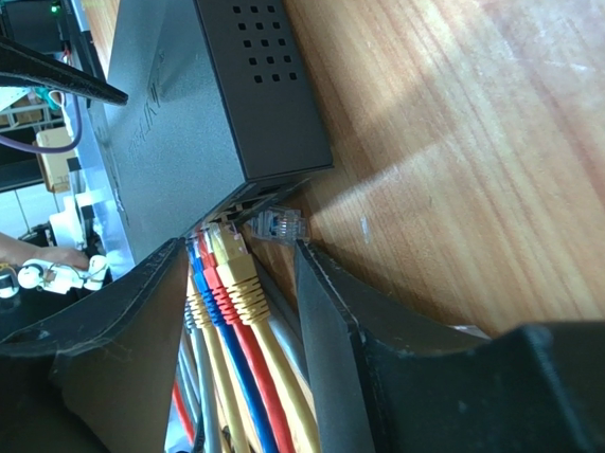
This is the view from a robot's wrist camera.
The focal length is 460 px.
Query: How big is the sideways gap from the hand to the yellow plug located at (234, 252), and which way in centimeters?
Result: 0.4 cm left
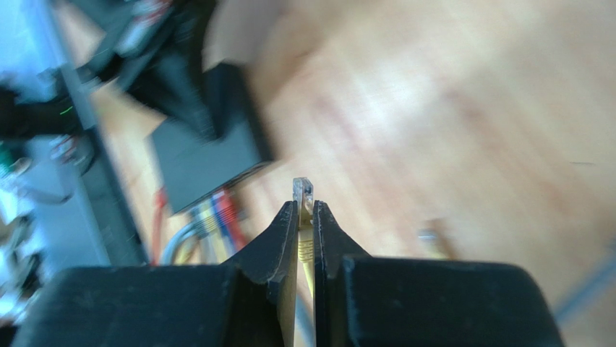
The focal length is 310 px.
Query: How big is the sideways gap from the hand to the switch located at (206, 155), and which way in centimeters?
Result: 9.5 cm left
